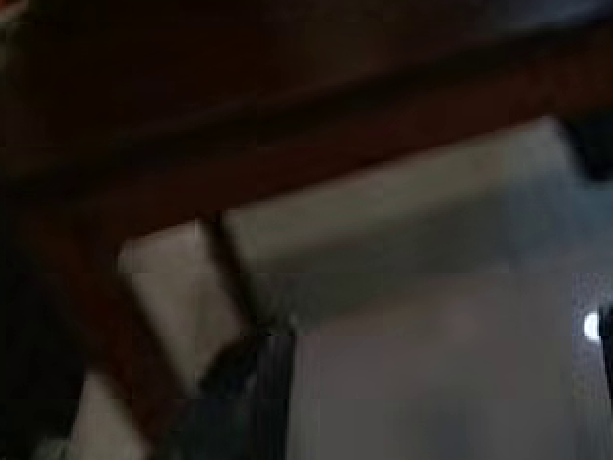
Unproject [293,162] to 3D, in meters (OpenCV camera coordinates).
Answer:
(-0.006, -0.038, 0.454)

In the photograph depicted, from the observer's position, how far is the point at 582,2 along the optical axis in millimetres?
439

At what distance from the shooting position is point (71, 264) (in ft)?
1.554

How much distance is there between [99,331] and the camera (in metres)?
0.502

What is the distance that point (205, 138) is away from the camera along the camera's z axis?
0.443 metres

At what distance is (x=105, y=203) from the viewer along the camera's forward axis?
0.457m

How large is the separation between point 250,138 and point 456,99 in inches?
4.55

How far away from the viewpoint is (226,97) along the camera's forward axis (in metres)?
0.454

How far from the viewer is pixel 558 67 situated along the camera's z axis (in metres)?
0.440

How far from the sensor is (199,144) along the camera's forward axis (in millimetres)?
444

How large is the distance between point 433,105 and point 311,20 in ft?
0.393

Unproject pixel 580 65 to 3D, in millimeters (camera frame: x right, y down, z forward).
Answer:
(154, -92, 441)

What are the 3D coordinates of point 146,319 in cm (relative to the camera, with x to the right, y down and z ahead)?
(-10.1, 5.7, 52.9)

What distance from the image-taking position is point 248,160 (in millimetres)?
451
